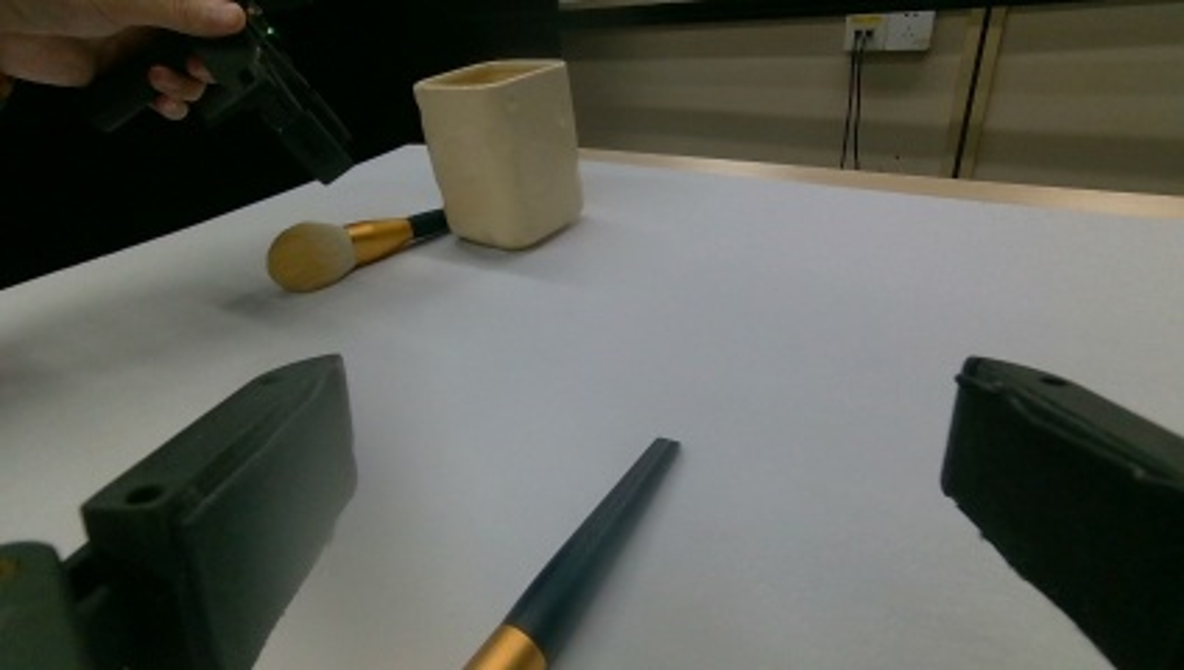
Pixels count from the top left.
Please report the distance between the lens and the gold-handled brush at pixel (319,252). about 15.2 in
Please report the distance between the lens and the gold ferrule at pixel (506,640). about 6.2 in
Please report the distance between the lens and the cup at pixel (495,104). about 14.0 in
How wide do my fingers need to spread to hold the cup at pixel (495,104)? about 3.8 in
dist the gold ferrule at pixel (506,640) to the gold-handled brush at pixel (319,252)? about 12.0 in
